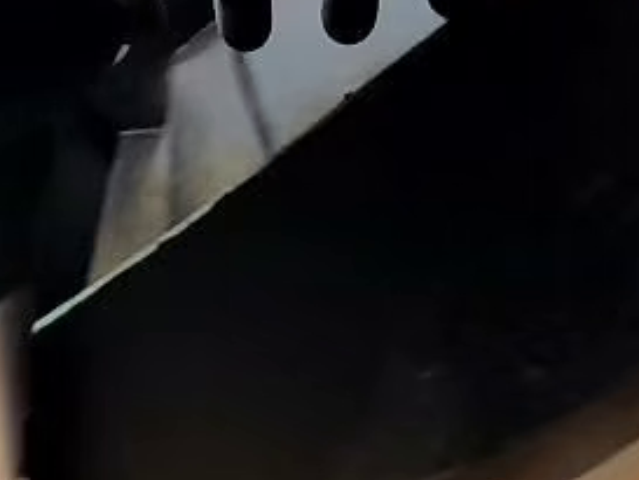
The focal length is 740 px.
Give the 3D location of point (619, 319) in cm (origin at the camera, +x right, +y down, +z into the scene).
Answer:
(3.1, 0.8, 7.9)

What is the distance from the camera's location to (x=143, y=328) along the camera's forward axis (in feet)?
0.249

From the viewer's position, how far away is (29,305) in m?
0.074

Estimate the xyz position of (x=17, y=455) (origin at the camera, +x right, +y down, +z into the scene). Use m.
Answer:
(-0.032, 0.022, 0.081)

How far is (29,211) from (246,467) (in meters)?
0.038

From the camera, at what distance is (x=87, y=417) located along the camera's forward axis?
3.24 inches

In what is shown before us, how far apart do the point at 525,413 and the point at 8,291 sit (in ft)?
0.179

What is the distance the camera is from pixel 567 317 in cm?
7.8

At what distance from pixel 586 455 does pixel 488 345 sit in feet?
0.078

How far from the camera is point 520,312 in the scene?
7.7 cm

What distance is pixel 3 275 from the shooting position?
6.7 centimetres

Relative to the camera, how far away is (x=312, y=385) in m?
0.080

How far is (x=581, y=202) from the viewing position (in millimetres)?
72

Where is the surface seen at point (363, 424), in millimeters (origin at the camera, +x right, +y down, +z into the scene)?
(5, 20, 83)

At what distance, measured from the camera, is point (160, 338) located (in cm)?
7.7
